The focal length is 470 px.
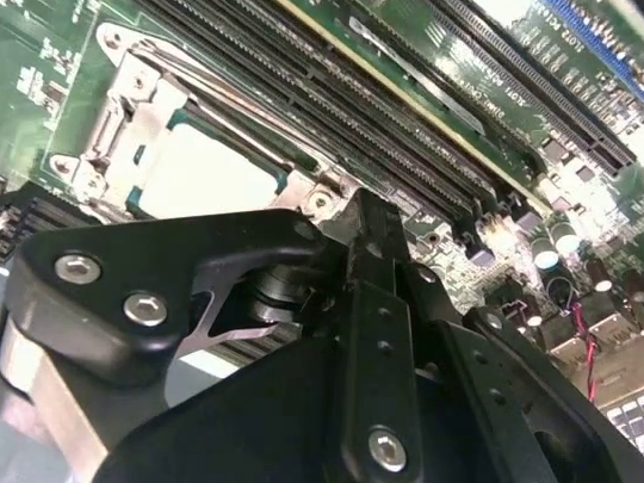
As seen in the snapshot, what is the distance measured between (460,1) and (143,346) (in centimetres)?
11.3

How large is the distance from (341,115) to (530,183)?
0.064 metres

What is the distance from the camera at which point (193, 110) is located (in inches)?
6.05

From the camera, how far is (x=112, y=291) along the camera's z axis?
72mm

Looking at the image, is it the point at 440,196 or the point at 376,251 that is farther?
the point at 440,196

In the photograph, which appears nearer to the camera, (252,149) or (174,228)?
(174,228)

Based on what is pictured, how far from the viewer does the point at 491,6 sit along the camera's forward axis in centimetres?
12.8

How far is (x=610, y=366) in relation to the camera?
0.182 meters

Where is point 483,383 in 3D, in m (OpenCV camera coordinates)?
(0.029, 0.025, 0.083)

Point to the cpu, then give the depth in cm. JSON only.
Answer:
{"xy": [203, 178], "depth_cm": 16.5}

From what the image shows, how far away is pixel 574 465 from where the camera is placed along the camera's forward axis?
88 mm

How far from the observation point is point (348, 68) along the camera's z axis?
0.142 metres

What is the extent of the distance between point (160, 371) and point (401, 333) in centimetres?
4.2

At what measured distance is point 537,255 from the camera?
17.1cm

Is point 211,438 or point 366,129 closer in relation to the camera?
point 211,438

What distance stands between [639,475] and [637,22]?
75 millimetres

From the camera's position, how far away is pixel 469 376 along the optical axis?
83mm

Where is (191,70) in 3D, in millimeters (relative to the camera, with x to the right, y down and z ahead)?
(-41, -53, 148)
